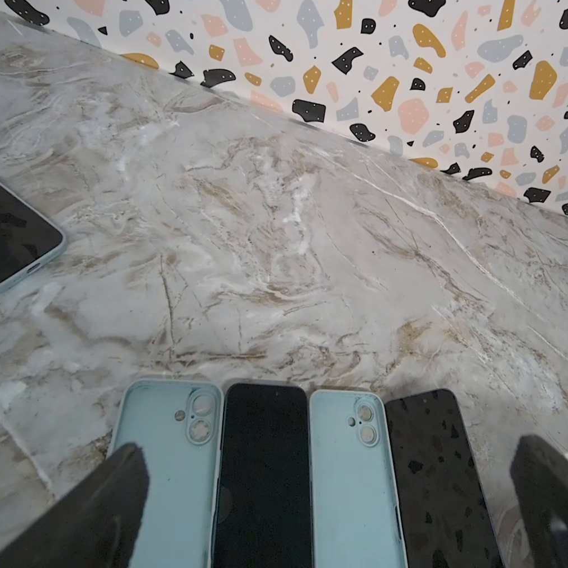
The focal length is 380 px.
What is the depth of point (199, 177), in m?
0.448
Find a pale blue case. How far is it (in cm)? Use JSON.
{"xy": [356, 501], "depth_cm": 30.7}
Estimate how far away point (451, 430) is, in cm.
37.1
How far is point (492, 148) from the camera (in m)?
0.698
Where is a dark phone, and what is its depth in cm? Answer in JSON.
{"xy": [263, 536], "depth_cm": 26.8}
